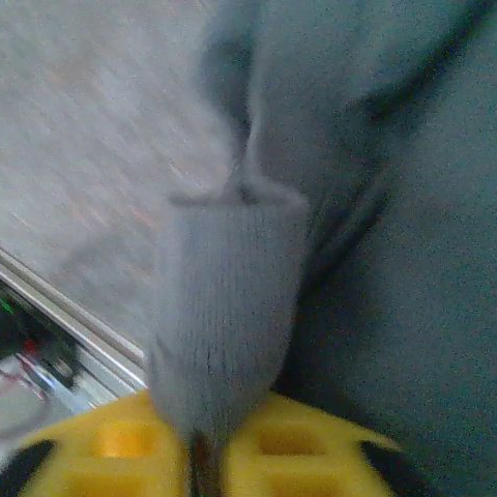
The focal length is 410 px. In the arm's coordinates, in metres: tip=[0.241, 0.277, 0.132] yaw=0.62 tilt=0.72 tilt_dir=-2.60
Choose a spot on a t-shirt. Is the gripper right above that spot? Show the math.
T-shirt: at (228, 311)
Going straight down, the gripper lands at: (379, 251)
Offset right in the image ≈ 0.013 m, ignoring height (the point only appears left of the landing spot because of the viewpoint)
Offset up in the image ≈ 0.034 m, ignoring height (the point only appears below the landing spot because of the viewpoint)
Image right, in the arm's axes = (cos(yaw), sin(yaw)) = (cos(0.62), sin(0.62)) = (0.814, 0.581)
Image up, in the arm's axes = (-sin(yaw), cos(yaw)) = (-0.581, 0.814)
Move = offset right × image right + offset up × image up = 0.013 × (0.814, 0.581) + 0.034 × (-0.581, 0.814) = (-0.009, 0.035) m
Goal = tip + move = (0.241, 0.277) + (-0.009, 0.035) = (0.232, 0.312) m
Length of the move = √((-0.009)² + 0.035²) = 0.036 m
Lined up (within 0.02 m)? 0.036 ≥ 0.02, so no
